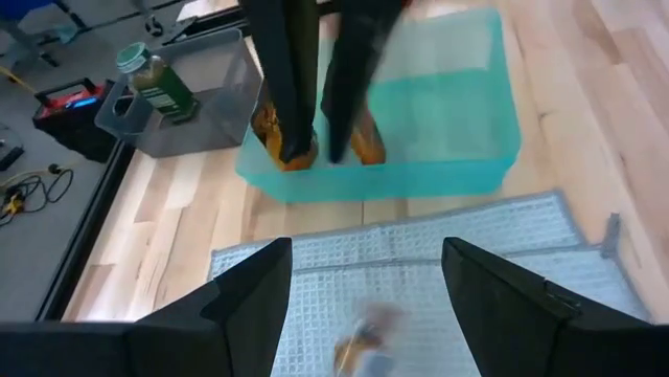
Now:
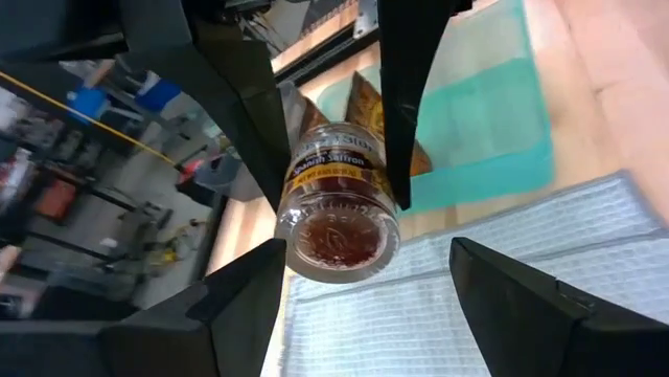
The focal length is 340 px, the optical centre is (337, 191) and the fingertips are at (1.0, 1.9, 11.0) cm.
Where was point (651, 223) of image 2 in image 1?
[576, 237]
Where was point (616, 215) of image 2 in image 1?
[550, 227]
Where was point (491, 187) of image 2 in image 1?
[444, 187]
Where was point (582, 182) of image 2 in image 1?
[525, 194]
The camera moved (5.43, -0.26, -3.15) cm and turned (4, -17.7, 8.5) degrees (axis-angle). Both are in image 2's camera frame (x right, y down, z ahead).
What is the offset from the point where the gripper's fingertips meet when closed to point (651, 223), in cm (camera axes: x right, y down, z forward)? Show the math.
In image 1: (576, 237)
Lens distortion: small
With the camera's turn undone = (576, 237) rotated by (-4, 17.7, -8.5) degrees = (798, 223)
Disparity in x = 798 - 651 = 147 px
Pixels from centre = 798 - 337 = 461 px
Depth = (focal length * move right - pixels from centre * move ahead) / disparity = (340 * 5.43 - 461 * (-3.15)) / 147 = (1846.2 - (-1452.15)) / 147 = 3298.35 / 147 = 22.4 cm
Right of the camera: about 21.0 cm
Down from the camera: about 2.1 cm
From the fingertips = (right, down, depth) - fingertips = (21.0, 2.1, 22.4) - (1.0, 1.9, 11.0) = (20.0, 0.2, 11.4) cm
If I closed now, would that point be between the fingertips? no
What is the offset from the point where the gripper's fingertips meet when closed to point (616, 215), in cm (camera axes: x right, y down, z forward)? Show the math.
In image 1: (550, 227)
Lens distortion: small
With the camera's turn undone = (550, 227) rotated by (-4, 17.7, -8.5) degrees = (748, 215)
Disparity in x = 748 - 616 = 132 px
Pixels from centre = 748 - 337 = 411 px
Depth = (focal length * move right - pixels from centre * move ahead) / disparity = (340 * 5.43 - 411 * (-3.15)) / 132 = (1846.2 - (-1294.65)) / 132 = 3140.85 / 132 = 23.8 cm
Right of the camera: about 19.8 cm
Down from the camera: about 1.7 cm
From the fingertips = (right, down, depth) - fingertips = (19.8, 1.7, 23.8) - (1.0, 1.9, 11.0) = (18.8, -0.2, 12.8) cm
If I closed now, would that point be between the fingertips? no
